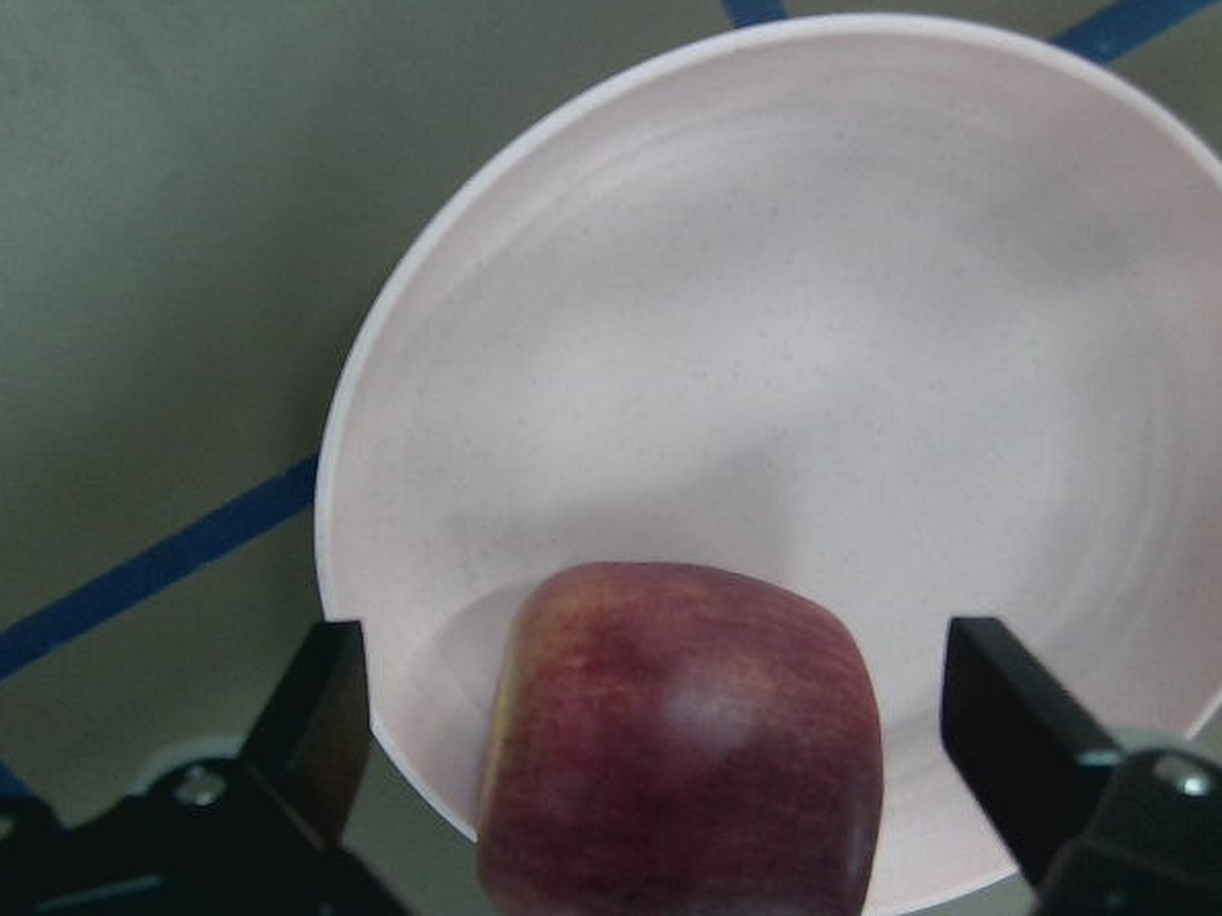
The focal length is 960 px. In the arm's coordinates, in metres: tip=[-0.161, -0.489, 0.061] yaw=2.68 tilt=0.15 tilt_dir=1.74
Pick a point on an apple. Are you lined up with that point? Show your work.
Apple: pixel (684, 762)
Spot straight below the gripper: (650, 652)
Gap right in the picture ≈ 0.004 m
Gap up in the picture ≈ -0.012 m
Picture right, in the arm's axes = (cos(yaw), sin(yaw)) = (cos(2.68), sin(2.68)) = (-0.895, 0.445)
Picture up, in the arm's axes = (-sin(yaw), cos(yaw)) = (-0.445, -0.895)
Move = gap right × picture right + gap up × picture up = 0.004 × (-0.895, 0.445) + (-0.012) × (-0.445, -0.895) = (0.002, 0.013) m
Target = tip + move = (-0.161, -0.489) + (0.002, 0.013) = (-0.159, -0.476) m
Distance to move = √(0.002² + 0.013²) = 0.013 m
Lined up (within 0.02 m)? 0.013 < 0.02, so yes
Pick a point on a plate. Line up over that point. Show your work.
Plate: pixel (836, 309)
Spot straight below the gripper: (650, 652)
Gap right in the picture ≈ 0.046 m
Gap up in the picture ≈ 0.045 m
Picture right, in the arm's axes = (cos(yaw), sin(yaw)) = (cos(2.68), sin(2.68)) = (-0.895, 0.445)
Picture up, in the arm's axes = (-sin(yaw), cos(yaw)) = (-0.445, -0.895)
Move = gap right × picture right + gap up × picture up = 0.046 × (-0.895, 0.445) + 0.045 × (-0.445, -0.895) = (-0.061, -0.020) m
Target = tip + move = (-0.161, -0.489) + (-0.061, -0.020) = (-0.222, -0.509) m
Distance to move = √((-0.061)² + (-0.020)²) = 0.064 m
Lined up already (within 0.02 m)? 0.064 ≥ 0.02, so no
